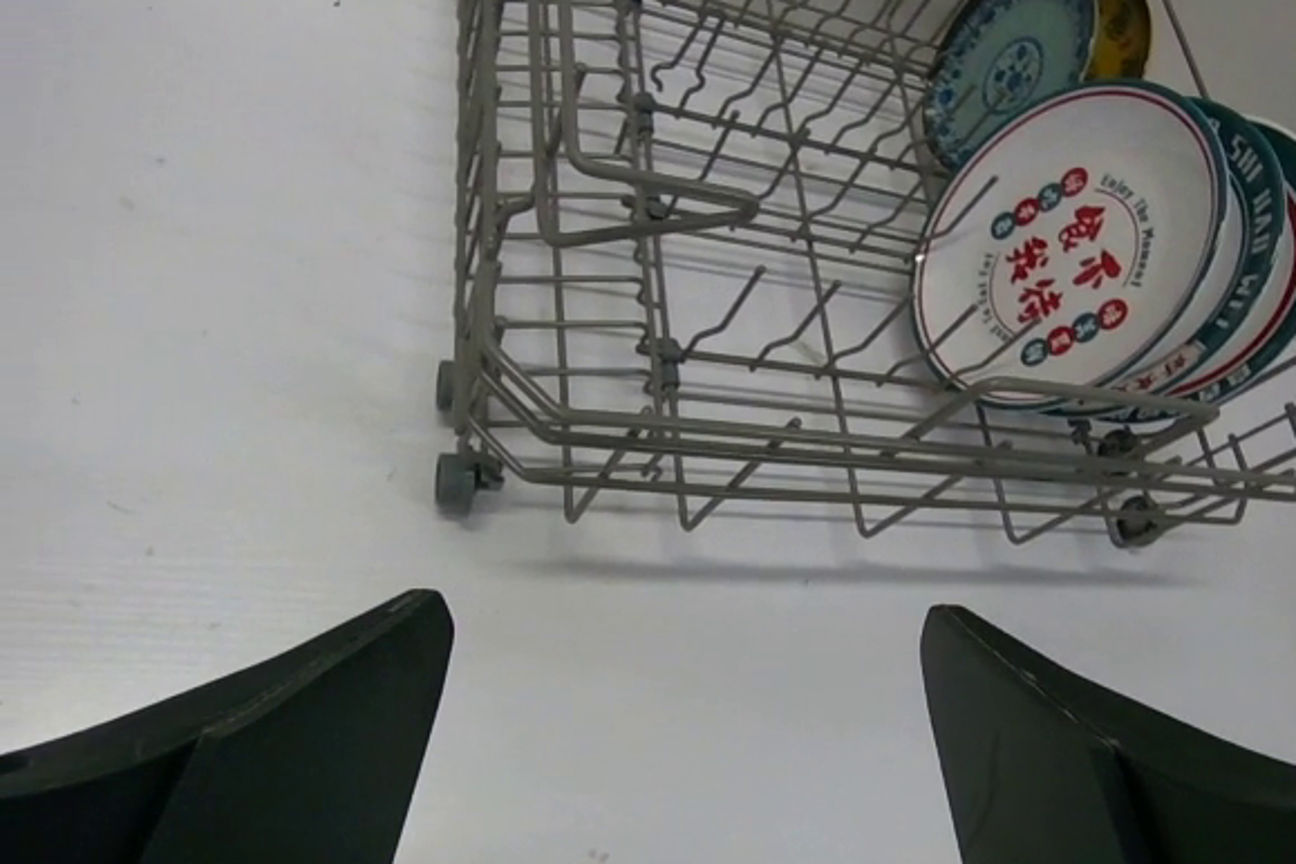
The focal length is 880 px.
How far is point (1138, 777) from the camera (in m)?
0.07
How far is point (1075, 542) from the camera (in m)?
0.61
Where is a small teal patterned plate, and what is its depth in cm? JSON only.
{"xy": [1017, 48], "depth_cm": 62.2}
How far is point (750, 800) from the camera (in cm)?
44.9
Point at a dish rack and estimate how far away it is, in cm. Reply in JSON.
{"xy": [618, 222], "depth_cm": 53.9}
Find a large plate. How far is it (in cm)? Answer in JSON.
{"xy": [1066, 249], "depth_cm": 53.3}
